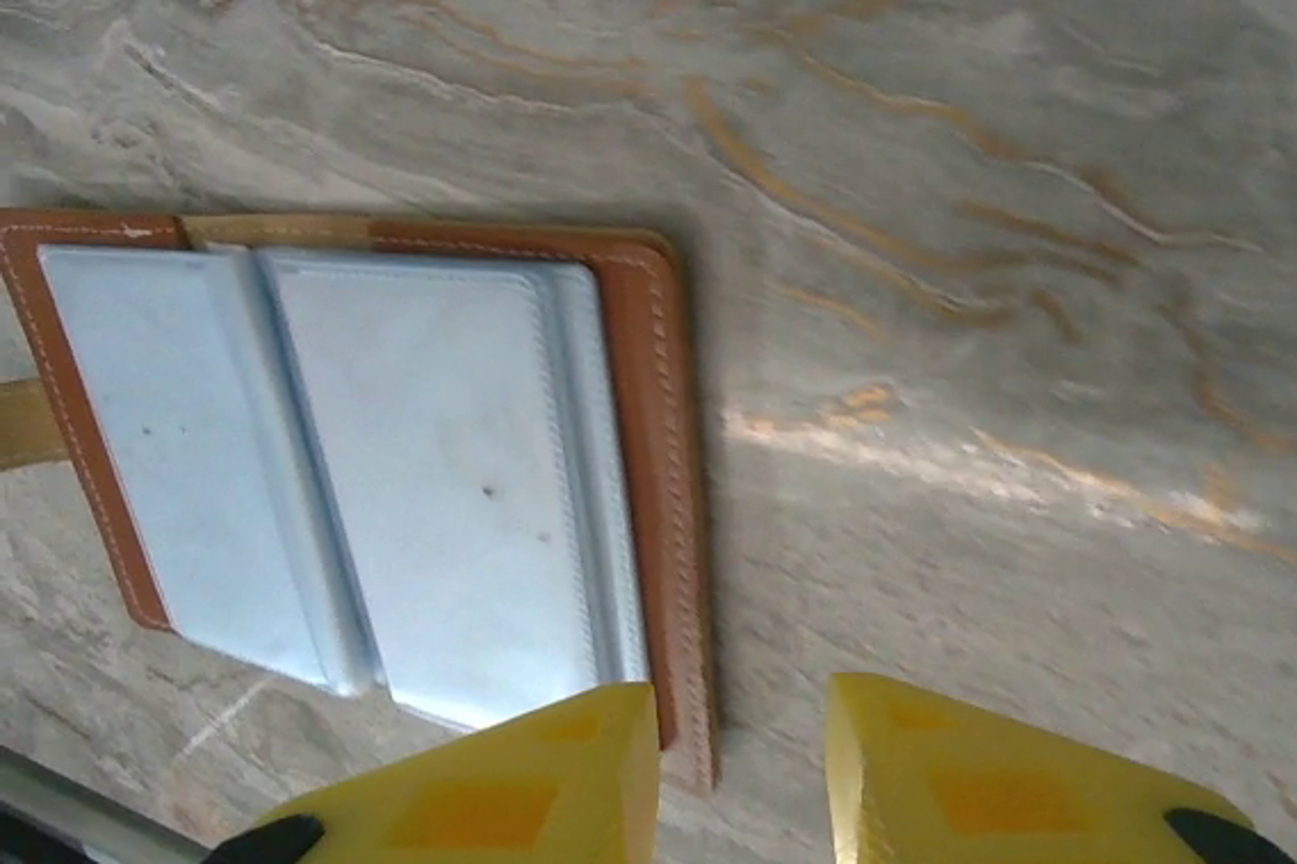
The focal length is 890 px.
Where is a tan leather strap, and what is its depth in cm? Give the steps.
Pixel: (28, 425)
Opposite edges: (21, 382), (34, 461)
Apparent size = √((34 - 21)² + (461 - 382)²) = 80 px
Actual size ≈ 1.9 cm
Distance from the camera = focal length × actual size / apparent size = 890 × 1.9 / 80 = 21.1 cm
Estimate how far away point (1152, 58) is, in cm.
9.7
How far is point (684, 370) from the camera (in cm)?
13.2
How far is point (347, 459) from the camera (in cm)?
16.1
